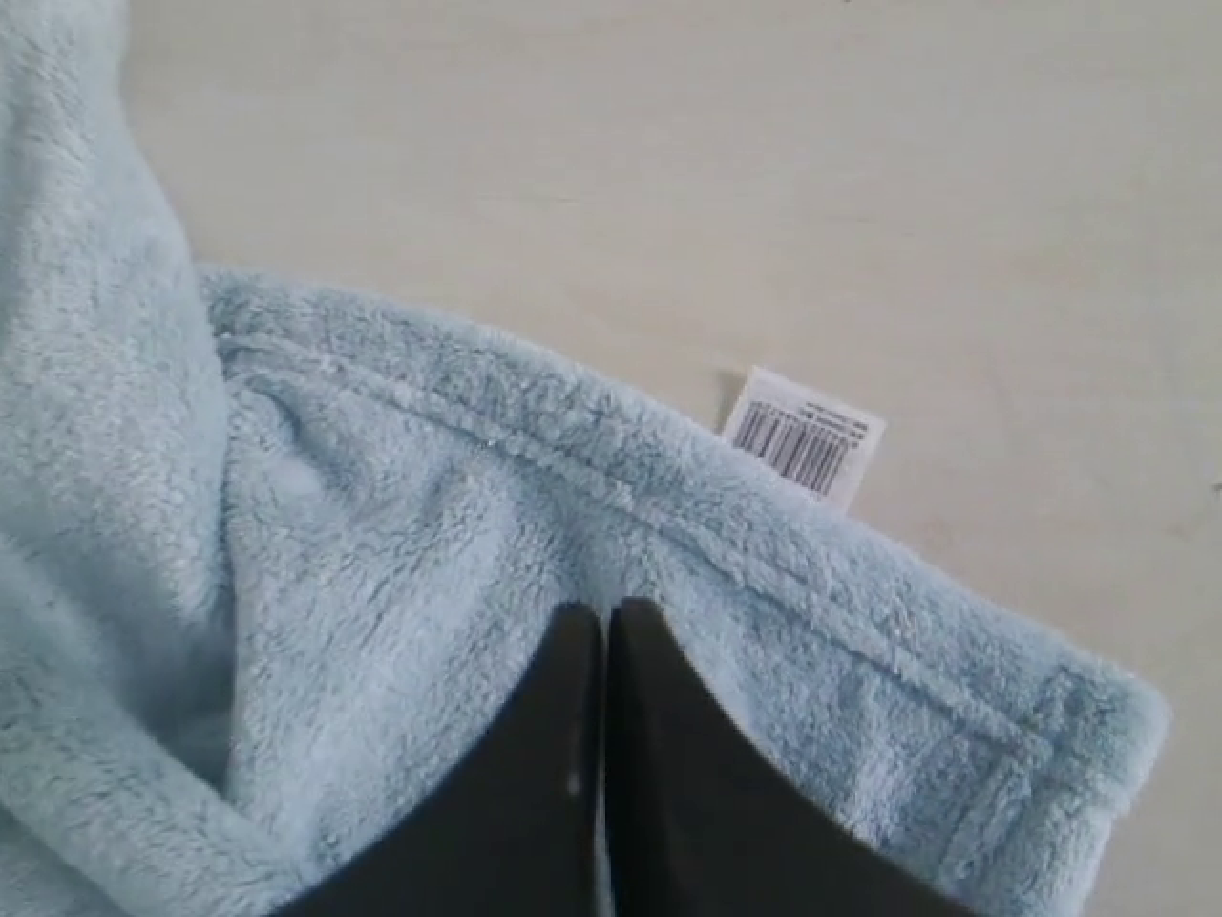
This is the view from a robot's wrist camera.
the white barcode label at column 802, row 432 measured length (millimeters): 30
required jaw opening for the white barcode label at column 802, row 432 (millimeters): 19
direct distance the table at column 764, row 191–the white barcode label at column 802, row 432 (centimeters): 6
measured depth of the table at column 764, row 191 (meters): 0.22
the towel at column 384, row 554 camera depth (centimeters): 20
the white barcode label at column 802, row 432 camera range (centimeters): 20
